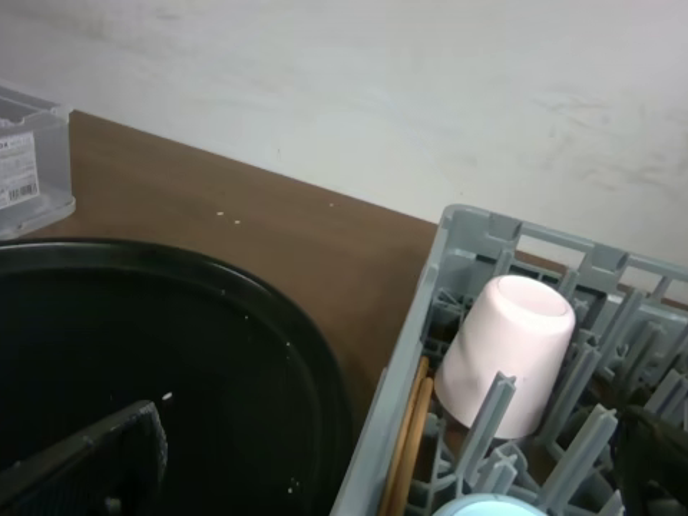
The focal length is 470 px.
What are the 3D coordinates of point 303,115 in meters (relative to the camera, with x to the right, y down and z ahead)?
(-0.054, -0.193, 0.635)

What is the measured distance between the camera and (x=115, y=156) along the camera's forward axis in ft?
2.092

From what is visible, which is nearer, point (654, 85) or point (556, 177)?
point (654, 85)

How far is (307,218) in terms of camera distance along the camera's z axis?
57.6 cm

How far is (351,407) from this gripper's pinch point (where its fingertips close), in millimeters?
216

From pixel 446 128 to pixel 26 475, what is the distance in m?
0.566

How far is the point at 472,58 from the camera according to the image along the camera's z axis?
0.529 metres

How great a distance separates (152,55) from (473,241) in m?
0.541

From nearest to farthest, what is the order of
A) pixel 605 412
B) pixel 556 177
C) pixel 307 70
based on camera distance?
pixel 605 412
pixel 556 177
pixel 307 70

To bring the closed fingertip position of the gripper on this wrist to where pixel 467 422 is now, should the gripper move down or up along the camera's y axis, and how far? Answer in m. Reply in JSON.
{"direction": "down", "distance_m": 0.068}

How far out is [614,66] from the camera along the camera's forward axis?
47.9 cm

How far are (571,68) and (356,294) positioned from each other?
0.347 metres

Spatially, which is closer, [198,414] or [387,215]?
[198,414]

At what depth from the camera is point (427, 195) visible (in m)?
0.619

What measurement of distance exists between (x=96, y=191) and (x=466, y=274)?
1.371 ft

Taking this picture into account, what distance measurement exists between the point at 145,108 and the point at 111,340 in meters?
0.493

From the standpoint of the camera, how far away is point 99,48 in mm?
707

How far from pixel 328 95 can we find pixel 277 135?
9.8 centimetres

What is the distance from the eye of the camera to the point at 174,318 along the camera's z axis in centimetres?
37.2

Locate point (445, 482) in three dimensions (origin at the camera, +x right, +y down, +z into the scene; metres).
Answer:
(0.058, 0.128, 0.262)

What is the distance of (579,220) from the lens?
55.9 cm

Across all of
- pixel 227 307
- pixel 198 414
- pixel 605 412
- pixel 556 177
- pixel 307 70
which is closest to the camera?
pixel 605 412

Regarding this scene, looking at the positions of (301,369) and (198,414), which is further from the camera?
(301,369)

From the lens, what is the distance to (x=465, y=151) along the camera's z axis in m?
0.575

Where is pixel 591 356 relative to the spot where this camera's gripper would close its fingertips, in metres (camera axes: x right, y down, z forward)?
(0.142, 0.025, 0.174)

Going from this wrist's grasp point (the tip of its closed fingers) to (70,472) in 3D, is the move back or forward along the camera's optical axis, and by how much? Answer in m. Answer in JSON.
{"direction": "back", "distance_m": 0.022}

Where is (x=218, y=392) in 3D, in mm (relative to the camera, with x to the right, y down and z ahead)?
(-82, 89, 316)
